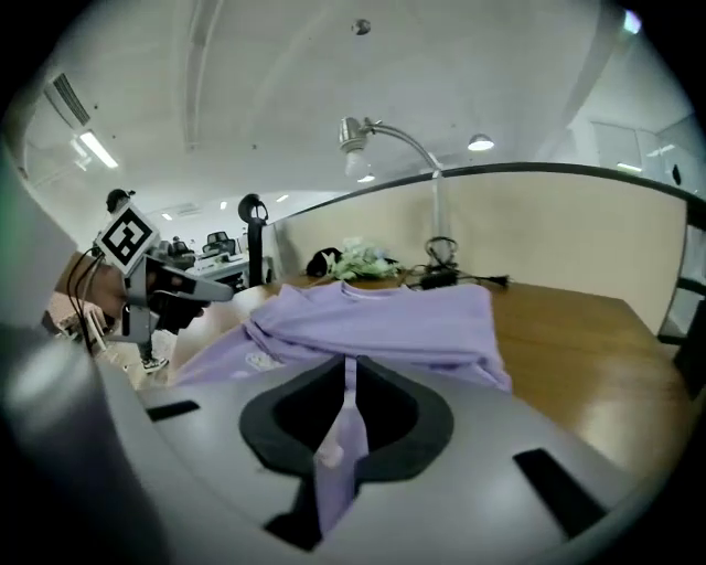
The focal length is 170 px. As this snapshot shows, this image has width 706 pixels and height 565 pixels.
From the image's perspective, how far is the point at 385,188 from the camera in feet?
1.550

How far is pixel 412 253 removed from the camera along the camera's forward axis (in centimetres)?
47.0

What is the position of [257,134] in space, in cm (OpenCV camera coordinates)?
(-198.5, -296.6, 258.6)

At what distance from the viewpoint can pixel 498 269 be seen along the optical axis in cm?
31.8

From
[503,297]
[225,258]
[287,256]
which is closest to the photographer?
[503,297]

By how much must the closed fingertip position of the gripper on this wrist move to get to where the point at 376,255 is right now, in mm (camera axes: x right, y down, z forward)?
(70, -103, 314)

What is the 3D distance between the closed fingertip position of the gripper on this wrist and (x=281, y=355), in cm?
13.1

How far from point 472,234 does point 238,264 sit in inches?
56.78

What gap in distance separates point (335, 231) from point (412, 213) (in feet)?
1.105

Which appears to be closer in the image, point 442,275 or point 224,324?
point 442,275

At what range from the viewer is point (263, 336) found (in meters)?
0.235

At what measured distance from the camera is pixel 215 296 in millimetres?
186

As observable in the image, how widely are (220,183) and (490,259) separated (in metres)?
4.774

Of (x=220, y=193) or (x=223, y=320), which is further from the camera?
(x=220, y=193)

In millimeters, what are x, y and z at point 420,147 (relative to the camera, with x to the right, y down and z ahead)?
(124, -229, 243)

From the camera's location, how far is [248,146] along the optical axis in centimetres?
270.6

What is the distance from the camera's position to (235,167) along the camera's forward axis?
2.912 meters

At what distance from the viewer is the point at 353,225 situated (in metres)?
0.601

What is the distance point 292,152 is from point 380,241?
428.4 centimetres

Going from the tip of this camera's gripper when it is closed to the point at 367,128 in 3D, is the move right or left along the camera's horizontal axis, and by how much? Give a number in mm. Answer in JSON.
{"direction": "right", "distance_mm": 37}

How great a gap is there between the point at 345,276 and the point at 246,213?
2.272 feet

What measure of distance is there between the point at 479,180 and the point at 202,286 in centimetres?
54.8

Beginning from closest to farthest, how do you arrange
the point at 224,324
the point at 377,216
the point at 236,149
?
the point at 224,324
the point at 377,216
the point at 236,149

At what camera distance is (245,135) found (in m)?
2.471

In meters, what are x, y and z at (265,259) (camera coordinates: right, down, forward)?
(-0.752, -0.130, 1.346)

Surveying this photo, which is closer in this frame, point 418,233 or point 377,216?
point 418,233

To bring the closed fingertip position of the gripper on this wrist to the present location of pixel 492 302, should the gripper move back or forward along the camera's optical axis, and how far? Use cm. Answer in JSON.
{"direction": "forward", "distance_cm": 14.4}
